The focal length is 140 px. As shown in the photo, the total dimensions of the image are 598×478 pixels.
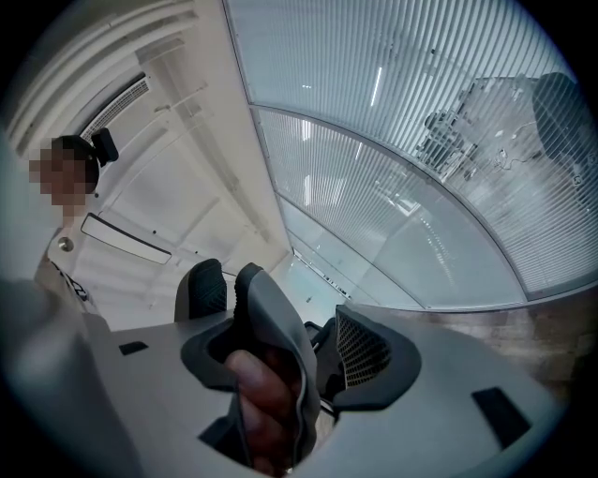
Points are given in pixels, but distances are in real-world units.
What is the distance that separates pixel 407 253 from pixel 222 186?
9.354 feet

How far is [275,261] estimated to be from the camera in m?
4.791

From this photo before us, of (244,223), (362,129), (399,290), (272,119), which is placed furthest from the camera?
(244,223)

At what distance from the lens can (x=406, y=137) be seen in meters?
0.454

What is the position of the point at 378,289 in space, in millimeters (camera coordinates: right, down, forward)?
(1187, 756, 1914)

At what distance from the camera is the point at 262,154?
4.335ft

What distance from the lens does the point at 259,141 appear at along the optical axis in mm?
1175

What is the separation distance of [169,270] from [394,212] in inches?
149.31

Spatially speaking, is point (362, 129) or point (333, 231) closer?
point (362, 129)

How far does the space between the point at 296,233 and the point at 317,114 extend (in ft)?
7.326

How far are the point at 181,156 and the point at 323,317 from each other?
484.4cm

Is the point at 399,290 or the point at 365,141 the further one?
the point at 399,290

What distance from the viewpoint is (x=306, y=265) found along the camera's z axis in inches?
179.84

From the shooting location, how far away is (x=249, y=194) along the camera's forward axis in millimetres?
2905

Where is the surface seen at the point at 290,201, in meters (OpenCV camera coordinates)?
(-0.119, -0.495, 1.848)

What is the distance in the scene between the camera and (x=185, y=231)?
2.297 meters

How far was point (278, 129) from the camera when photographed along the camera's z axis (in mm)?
925

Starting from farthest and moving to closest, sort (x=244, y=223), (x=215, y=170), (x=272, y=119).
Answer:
(x=244, y=223), (x=215, y=170), (x=272, y=119)

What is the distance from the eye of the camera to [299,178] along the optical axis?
1281 mm

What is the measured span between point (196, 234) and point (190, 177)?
1.249 metres

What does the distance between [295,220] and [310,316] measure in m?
3.090

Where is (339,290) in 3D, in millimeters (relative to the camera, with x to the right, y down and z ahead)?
(1236, 1553, 4089)

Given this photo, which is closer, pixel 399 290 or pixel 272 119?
pixel 272 119
